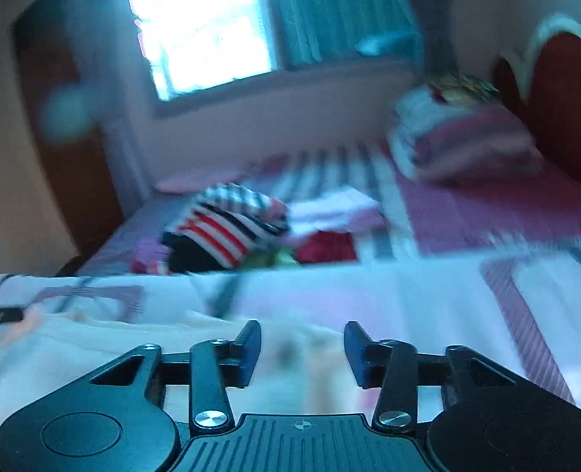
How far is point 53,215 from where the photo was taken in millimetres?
2163

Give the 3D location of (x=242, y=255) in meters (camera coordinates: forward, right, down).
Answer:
(0.712, -0.110, 0.044)

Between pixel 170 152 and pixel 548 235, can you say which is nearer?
pixel 548 235

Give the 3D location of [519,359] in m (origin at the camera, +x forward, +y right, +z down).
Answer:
(0.138, 0.135, 0.071)

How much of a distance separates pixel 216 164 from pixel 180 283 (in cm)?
159.2

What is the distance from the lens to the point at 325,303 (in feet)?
0.72

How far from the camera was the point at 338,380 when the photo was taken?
15.1 centimetres

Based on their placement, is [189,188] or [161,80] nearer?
[189,188]

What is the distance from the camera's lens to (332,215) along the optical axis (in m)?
0.87

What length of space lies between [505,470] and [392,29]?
1.94m

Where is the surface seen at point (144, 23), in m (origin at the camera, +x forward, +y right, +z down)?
(1.549, -0.966, -1.408)

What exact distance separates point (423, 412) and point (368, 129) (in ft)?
5.50

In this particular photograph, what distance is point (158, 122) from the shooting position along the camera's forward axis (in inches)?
68.70

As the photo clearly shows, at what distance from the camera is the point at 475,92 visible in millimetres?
962

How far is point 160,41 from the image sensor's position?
1.65 metres

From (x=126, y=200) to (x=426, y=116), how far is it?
1.79 meters

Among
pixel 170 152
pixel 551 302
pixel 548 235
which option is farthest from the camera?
pixel 170 152

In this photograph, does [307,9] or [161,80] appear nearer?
[307,9]

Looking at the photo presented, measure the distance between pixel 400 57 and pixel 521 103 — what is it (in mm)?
711

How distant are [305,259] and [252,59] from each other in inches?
59.09

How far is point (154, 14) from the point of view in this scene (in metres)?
1.54

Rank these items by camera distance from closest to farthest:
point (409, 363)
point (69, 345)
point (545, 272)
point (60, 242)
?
point (409, 363), point (545, 272), point (69, 345), point (60, 242)

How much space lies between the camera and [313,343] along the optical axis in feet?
0.59
